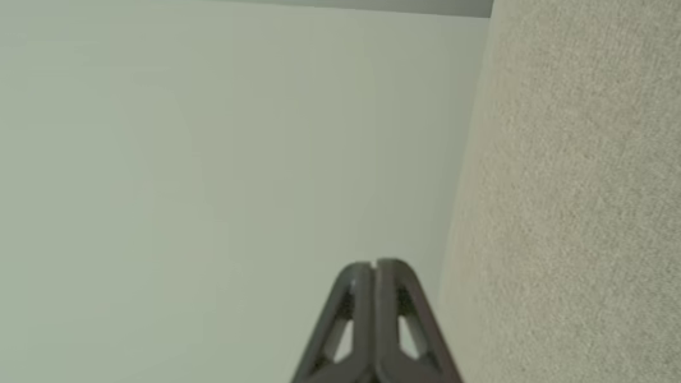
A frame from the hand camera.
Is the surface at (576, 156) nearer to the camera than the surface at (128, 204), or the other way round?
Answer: the surface at (576, 156)
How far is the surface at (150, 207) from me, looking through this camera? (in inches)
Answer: 33.0 inches
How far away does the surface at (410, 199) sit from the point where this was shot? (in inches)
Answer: 33.9 inches
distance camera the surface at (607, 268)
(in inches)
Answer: 9.8 inches
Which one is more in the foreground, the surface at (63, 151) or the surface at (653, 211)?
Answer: the surface at (653, 211)
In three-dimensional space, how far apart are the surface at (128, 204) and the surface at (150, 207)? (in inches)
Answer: 1.1 inches
